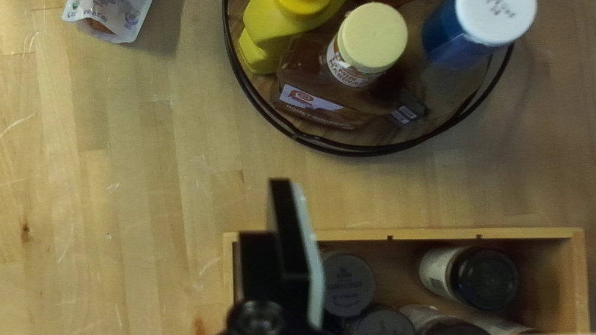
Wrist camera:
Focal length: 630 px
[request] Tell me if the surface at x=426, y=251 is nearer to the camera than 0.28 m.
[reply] No
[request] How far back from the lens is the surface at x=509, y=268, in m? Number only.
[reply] 0.451
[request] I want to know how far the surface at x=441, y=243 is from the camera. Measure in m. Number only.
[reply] 0.526
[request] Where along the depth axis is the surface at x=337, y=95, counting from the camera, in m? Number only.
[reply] 0.427
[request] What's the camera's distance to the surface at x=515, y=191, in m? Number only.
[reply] 0.582
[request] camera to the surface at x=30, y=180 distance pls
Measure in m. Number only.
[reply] 0.524
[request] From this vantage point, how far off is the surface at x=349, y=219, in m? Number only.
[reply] 0.560
